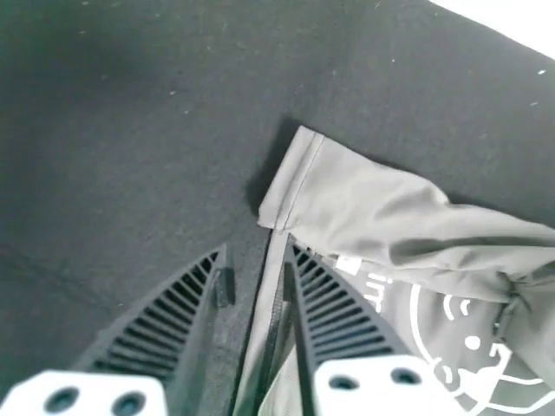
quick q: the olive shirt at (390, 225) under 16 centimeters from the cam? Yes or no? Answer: No.
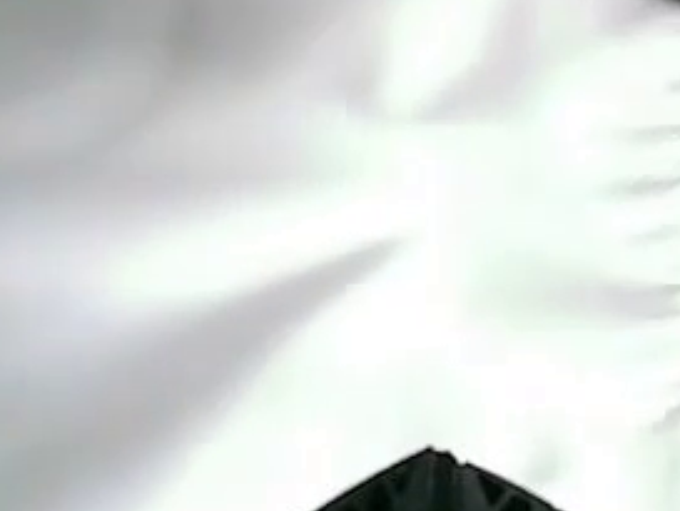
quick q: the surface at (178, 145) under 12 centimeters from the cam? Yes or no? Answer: No.
